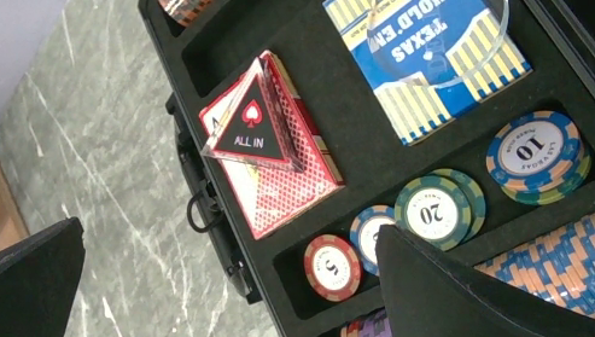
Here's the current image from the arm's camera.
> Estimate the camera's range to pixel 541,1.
0.232 metres
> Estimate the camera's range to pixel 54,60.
0.533 metres
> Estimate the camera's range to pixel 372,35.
0.267 metres
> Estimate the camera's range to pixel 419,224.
0.282 metres
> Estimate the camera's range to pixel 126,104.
0.470 metres
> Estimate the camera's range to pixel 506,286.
0.100 metres
